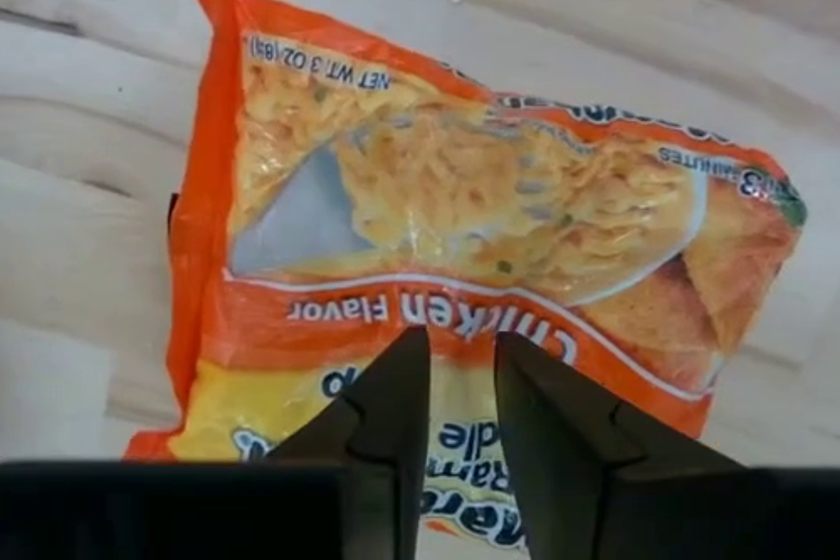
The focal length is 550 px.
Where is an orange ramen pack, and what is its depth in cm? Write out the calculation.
Position in the image: (462, 274)
Edges: (173, 216), (731, 353)
Size in pixels = √((731 − 173)² + (353 − 216)²) = 575 px
Actual size ≈ 11.8 cm
Distance from the camera = focal length × actual size ÷ size in pixels = 550 × 11.8 ÷ 575 = 11.3 cm
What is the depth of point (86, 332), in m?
0.150
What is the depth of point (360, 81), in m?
0.109
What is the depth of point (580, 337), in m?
0.110
